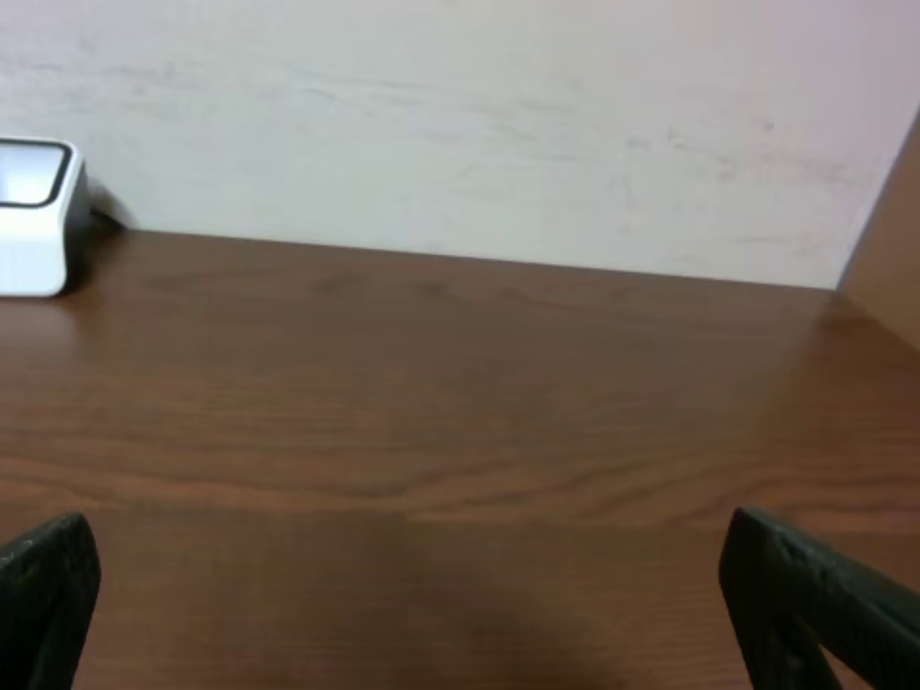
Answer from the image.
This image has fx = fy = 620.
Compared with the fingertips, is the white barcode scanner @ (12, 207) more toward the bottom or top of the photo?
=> top
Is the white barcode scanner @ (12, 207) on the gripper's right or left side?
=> left
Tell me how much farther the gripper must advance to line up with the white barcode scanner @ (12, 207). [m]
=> 0.352
